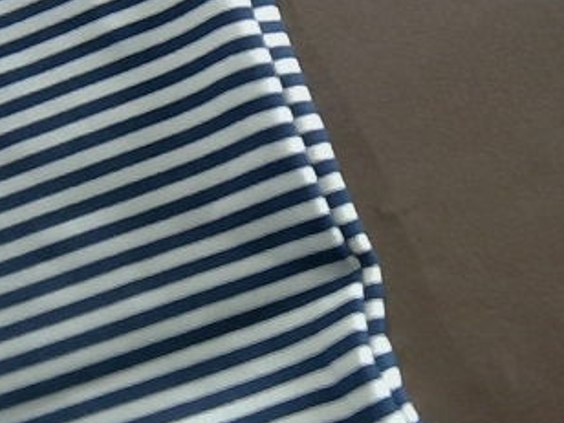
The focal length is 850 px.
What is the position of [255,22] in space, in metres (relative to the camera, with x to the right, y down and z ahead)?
(-0.005, -0.038, 0.167)

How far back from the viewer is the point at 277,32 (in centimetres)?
17.0

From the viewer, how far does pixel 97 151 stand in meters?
0.171

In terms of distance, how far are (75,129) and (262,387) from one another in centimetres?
6.3

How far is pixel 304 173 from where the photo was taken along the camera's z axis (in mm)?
162

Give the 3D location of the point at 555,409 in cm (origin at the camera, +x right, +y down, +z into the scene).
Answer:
(5.0, 3.6, 15.5)

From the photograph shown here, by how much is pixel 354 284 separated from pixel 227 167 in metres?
0.033

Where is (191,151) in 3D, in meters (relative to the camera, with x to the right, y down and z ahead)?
(-0.018, -0.012, 0.167)

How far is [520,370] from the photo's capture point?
15.6 centimetres

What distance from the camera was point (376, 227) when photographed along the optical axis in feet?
0.538

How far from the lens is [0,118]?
0.177m

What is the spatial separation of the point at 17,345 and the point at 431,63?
0.320 ft

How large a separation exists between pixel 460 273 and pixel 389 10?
0.178 feet

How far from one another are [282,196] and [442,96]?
37 millimetres

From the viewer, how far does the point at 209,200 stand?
0.165 metres

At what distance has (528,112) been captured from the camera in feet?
0.525

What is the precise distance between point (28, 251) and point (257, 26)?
63mm

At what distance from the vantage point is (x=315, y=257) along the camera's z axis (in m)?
0.161
